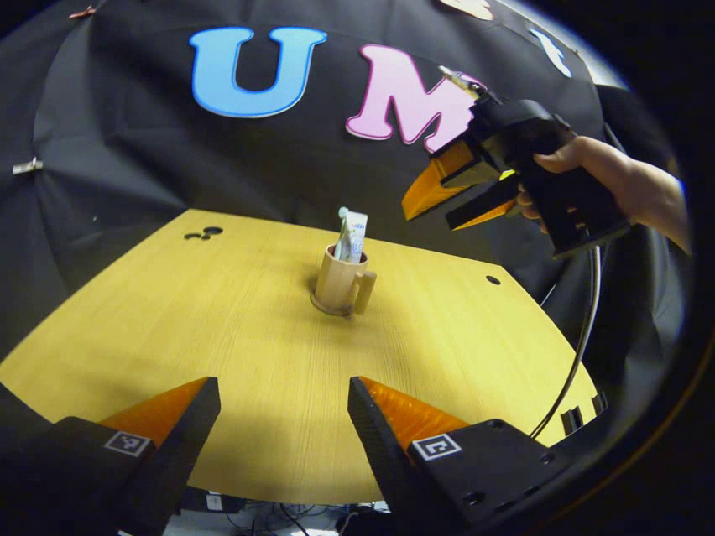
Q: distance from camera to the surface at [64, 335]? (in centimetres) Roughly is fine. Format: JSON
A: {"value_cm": 19}
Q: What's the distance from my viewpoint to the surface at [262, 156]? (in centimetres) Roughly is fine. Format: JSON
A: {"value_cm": 60}
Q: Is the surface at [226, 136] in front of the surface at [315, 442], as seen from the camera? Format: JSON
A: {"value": false}
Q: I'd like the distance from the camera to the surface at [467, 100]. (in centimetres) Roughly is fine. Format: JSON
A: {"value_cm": 55}
